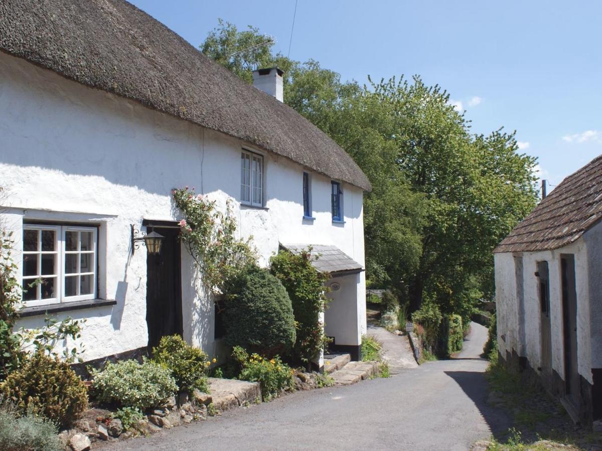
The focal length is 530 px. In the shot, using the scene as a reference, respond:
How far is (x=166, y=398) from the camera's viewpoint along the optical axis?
7207mm

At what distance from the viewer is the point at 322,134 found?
1856 cm

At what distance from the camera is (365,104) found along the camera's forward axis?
24.2 m

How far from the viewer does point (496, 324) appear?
15.9 metres

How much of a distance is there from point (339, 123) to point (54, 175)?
17.2m

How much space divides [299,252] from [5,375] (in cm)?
727

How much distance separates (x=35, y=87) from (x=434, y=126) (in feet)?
82.5

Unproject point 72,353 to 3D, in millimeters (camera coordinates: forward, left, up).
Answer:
(6469, 2785, -1556)

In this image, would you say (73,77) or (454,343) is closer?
(73,77)

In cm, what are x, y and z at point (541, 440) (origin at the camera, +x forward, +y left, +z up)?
(653, -296, -265)

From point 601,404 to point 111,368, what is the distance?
6.34 meters

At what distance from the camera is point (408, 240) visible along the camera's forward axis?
22.3 m

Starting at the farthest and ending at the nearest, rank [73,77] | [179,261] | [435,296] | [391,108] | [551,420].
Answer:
[435,296], [391,108], [179,261], [551,420], [73,77]

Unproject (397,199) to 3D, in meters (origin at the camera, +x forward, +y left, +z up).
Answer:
(22.41, -4.08, 1.09)

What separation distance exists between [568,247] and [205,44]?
27.5 m

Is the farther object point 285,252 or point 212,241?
point 285,252

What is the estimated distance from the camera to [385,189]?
73.9 feet

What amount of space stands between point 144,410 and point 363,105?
19.6m

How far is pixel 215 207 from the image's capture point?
10031mm

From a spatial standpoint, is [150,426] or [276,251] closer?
[150,426]

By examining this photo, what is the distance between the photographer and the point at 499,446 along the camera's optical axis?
635 centimetres

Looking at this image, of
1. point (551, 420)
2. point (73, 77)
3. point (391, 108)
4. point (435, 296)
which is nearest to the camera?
point (73, 77)

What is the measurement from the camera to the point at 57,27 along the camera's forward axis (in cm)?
675
